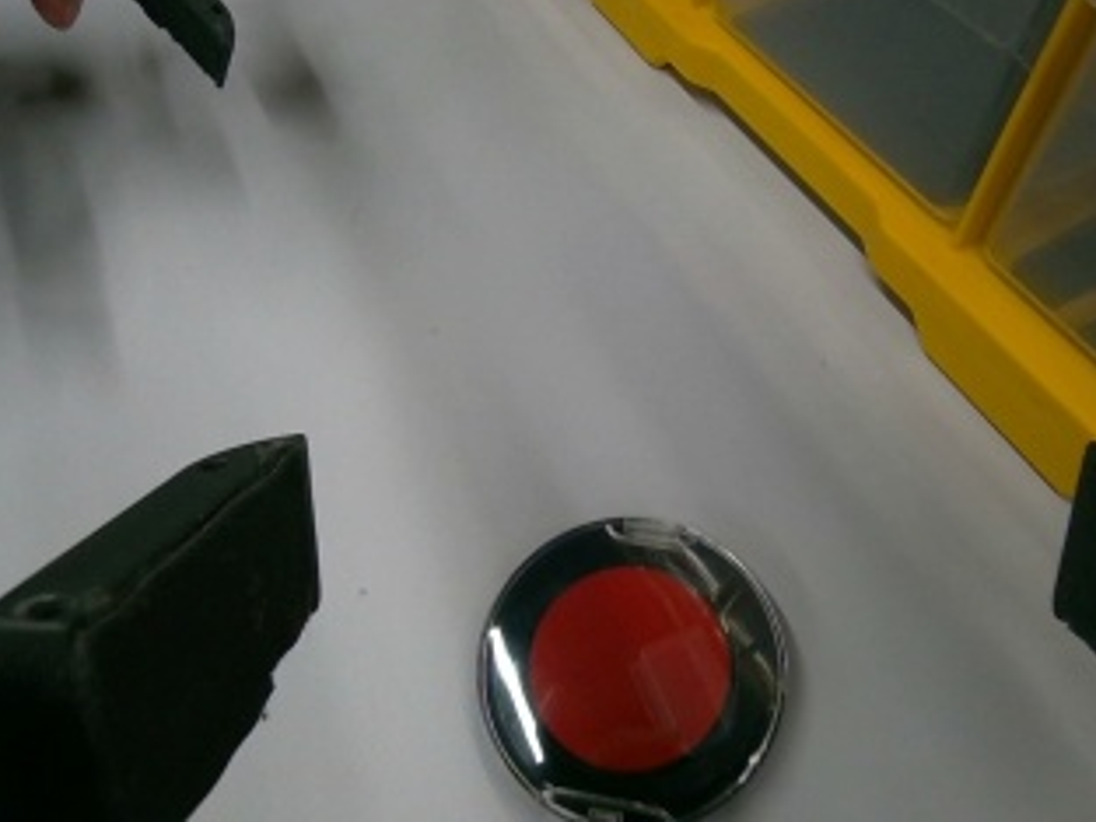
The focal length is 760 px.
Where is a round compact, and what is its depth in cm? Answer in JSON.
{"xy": [632, 641], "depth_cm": 15.7}
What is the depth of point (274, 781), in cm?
15.2
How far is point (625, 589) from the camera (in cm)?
16.3
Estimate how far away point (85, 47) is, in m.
0.29
